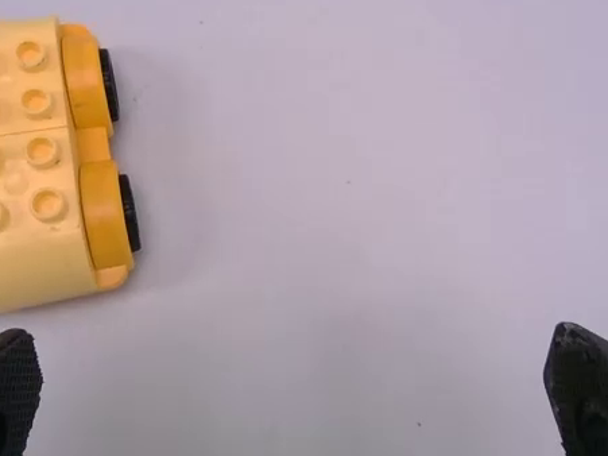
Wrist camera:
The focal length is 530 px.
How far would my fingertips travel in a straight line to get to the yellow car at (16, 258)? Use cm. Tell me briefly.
About 9.3cm.

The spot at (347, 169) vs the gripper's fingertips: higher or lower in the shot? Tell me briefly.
In the shot, the spot at (347, 169) appears higher than the gripper's fingertips.

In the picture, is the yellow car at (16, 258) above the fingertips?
Yes.

